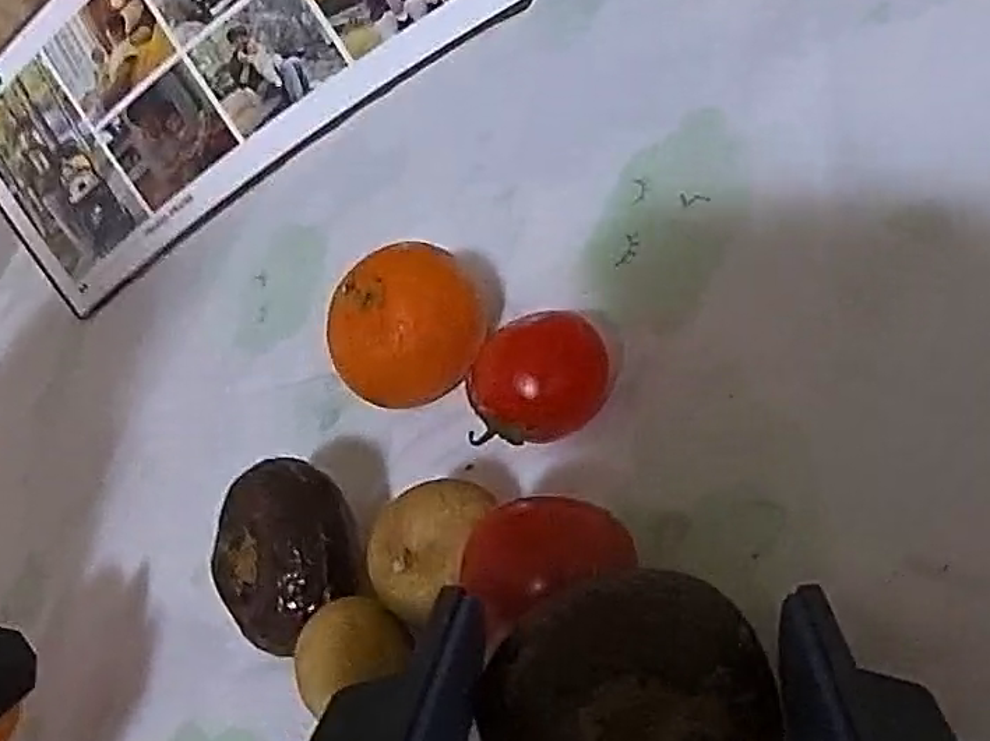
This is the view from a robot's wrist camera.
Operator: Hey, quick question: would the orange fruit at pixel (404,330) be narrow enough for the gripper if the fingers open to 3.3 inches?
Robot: Yes
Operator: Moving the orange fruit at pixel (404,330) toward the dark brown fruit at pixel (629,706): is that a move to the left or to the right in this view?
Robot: right
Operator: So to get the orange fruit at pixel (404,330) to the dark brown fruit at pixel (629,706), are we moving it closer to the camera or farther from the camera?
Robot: closer
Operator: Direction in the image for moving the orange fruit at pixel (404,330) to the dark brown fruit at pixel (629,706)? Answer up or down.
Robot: down
